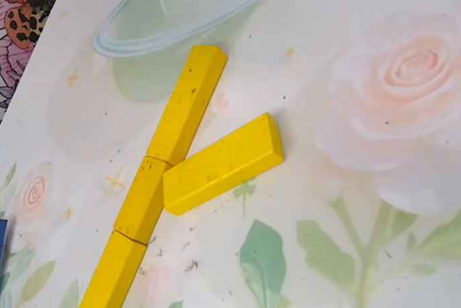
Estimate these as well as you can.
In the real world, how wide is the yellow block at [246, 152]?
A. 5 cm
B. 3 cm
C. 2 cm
B
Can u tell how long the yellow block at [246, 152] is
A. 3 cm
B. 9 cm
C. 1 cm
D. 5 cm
B
